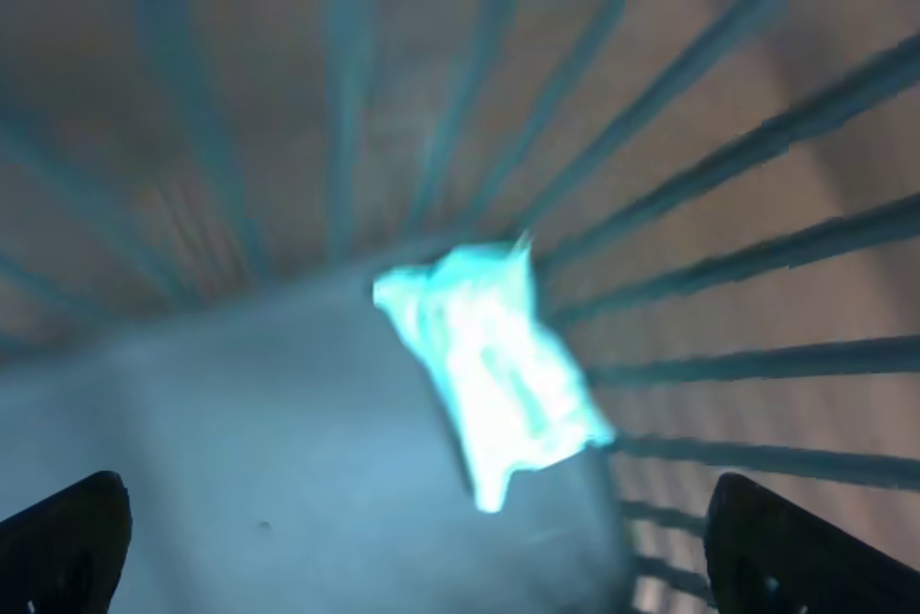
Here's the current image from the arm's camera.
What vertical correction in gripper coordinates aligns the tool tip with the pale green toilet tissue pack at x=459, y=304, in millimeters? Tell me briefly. Shift 46 millimeters down.
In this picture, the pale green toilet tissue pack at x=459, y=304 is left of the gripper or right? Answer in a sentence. With respect to the fingers, the pale green toilet tissue pack at x=459, y=304 is located on the right.
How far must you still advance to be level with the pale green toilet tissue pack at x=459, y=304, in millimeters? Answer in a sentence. Along the gripper's pointing direction, the pale green toilet tissue pack at x=459, y=304 lies ahead of the fingertips by 175 millimeters.
